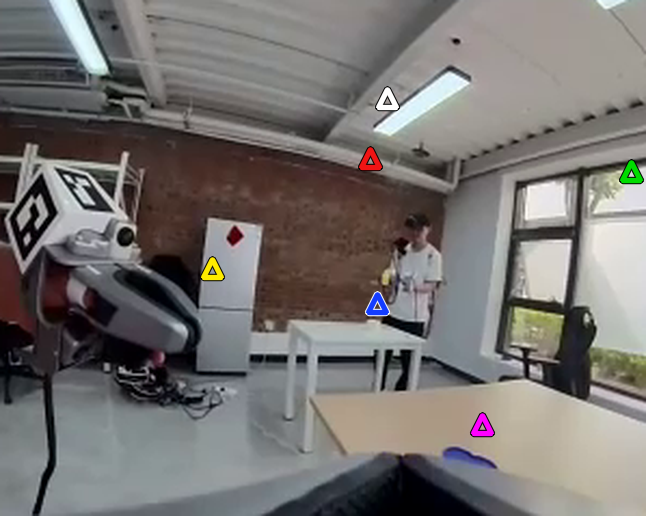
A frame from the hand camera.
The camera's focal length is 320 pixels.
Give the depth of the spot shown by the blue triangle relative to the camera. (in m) It's 4.49 meters away.
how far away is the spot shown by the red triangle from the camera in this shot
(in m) The spot shown by the red triangle sits about 4.04 meters away.
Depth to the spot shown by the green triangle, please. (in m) The camera is 2.33 meters from the spot shown by the green triangle.
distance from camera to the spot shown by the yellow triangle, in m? It's 3.29 meters away.
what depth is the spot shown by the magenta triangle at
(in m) Depth: 0.81 meters.
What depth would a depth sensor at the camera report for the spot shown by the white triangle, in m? It's 3.17 meters away.
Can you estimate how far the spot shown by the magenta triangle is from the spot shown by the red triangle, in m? About 3.67 meters apart.
